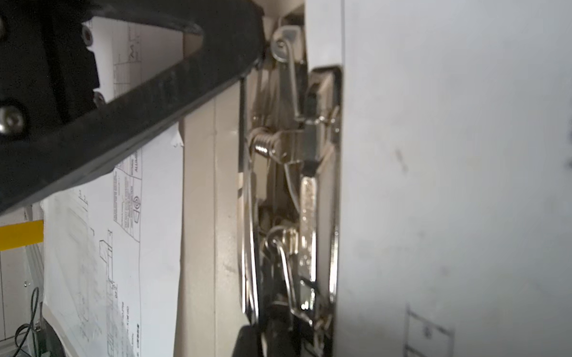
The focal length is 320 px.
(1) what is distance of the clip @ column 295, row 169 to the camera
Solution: 8.2 cm
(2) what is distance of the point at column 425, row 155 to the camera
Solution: 6.1 cm
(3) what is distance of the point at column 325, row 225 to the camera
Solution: 7.8 cm
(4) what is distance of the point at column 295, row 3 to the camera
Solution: 7.5 cm
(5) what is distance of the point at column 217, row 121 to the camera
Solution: 10.5 cm
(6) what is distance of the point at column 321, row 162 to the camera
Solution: 7.6 cm
